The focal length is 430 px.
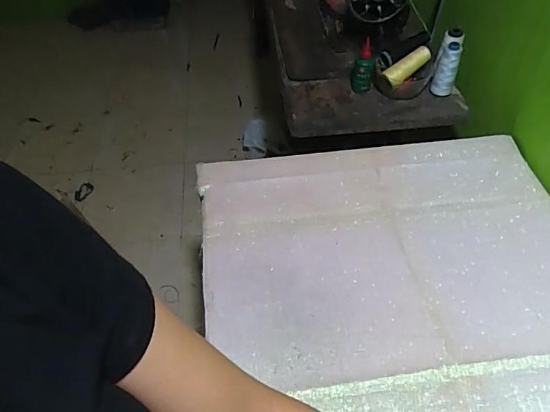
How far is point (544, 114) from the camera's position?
2.506 ft

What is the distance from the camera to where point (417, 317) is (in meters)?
0.62

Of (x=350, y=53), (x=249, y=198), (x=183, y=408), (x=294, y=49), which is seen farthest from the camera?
(x=294, y=49)

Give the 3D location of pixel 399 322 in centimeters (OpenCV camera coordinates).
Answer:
(17.8, 16.6, 61.4)

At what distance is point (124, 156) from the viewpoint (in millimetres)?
1998

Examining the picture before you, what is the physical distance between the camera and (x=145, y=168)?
1962 millimetres

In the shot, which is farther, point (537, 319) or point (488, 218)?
point (488, 218)

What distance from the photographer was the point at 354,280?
0.66 m

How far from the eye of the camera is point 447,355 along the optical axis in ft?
1.92

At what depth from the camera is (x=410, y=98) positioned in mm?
958

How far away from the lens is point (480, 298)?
0.64 m

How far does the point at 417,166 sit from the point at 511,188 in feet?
0.55

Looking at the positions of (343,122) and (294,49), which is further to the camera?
(294,49)

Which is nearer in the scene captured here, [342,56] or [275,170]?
[275,170]

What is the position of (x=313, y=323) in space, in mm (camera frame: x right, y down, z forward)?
(56, 170, 623)

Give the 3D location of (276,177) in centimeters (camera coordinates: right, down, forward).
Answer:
(0.2, -5.3, 80.5)

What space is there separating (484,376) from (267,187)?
1.475ft

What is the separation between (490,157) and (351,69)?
366 mm

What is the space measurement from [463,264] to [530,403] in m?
0.21

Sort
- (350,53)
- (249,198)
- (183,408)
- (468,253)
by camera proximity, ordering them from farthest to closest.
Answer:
1. (350,53)
2. (249,198)
3. (468,253)
4. (183,408)

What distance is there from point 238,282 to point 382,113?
502mm

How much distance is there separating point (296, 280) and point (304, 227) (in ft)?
0.35

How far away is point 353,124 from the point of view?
92.3cm
